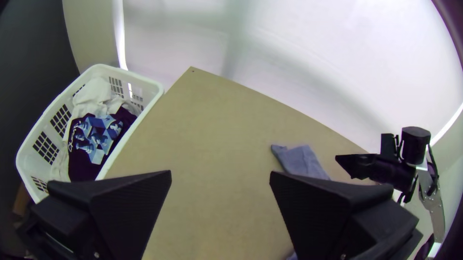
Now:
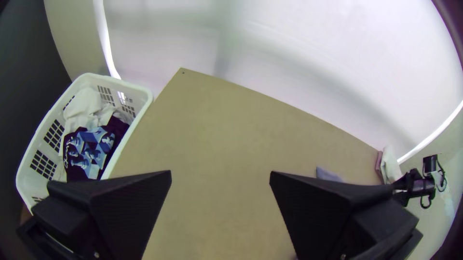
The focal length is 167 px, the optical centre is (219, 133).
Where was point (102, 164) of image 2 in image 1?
[107, 149]
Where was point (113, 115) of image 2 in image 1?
[121, 106]
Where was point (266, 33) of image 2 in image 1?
[272, 39]
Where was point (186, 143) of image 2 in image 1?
[193, 132]
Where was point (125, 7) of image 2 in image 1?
[143, 5]
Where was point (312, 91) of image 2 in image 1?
[312, 96]
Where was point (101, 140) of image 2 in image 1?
[109, 126]
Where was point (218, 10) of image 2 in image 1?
[230, 15]
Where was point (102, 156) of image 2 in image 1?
[109, 142]
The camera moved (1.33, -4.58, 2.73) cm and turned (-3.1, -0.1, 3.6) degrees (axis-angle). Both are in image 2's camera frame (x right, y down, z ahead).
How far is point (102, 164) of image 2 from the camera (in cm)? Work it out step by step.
Match in image 1: (107, 149)
Lens distortion: too large to triangulate
Estimated depth ≈ 40.7 cm
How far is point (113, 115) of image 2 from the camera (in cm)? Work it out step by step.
Match in image 1: (121, 106)
Lens distortion: too large to triangulate
Estimated depth ≈ 53.7 cm
